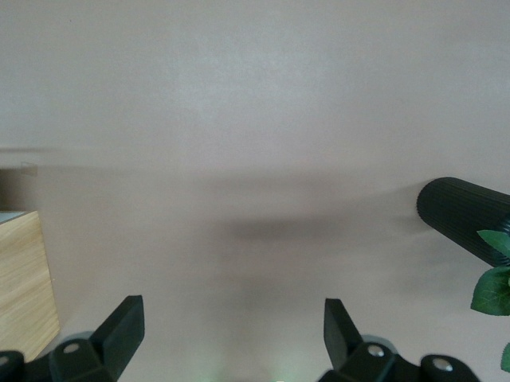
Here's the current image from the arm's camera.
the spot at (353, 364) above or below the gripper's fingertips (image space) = below
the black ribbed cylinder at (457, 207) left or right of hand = right
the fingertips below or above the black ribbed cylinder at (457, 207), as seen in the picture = below
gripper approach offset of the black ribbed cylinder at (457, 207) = 281mm
